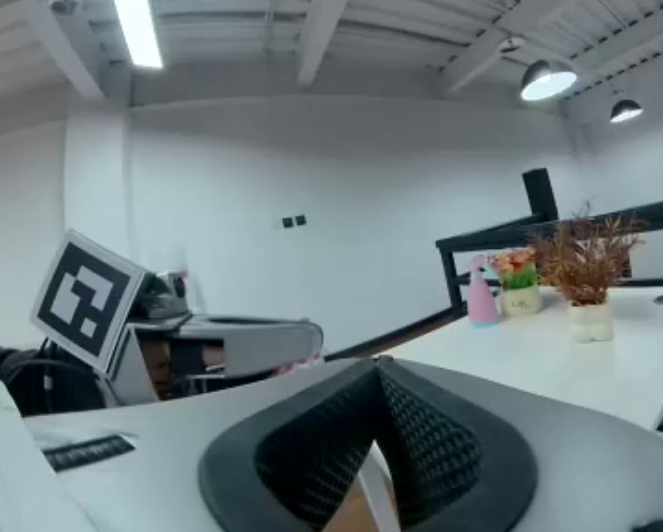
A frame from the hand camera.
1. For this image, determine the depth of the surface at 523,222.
1.93 m
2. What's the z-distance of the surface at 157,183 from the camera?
2.71 m
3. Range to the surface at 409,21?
2.39 m
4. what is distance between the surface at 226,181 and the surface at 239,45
1.55 m
